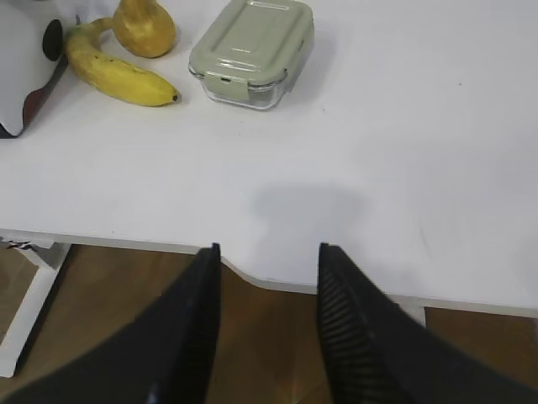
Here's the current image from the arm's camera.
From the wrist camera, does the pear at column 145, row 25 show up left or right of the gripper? Left
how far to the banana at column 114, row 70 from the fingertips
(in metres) 0.394 metres
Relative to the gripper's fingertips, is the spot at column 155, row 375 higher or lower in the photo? Lower
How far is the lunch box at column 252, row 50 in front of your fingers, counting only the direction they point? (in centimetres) 33.5 centimetres
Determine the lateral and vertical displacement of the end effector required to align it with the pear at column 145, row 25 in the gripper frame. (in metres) Left: 0.131 metres; up: 0.044 metres
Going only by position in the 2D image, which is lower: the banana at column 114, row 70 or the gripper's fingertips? The gripper's fingertips
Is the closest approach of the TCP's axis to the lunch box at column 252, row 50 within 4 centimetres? Yes
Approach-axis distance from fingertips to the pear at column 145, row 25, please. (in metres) 0.411 metres
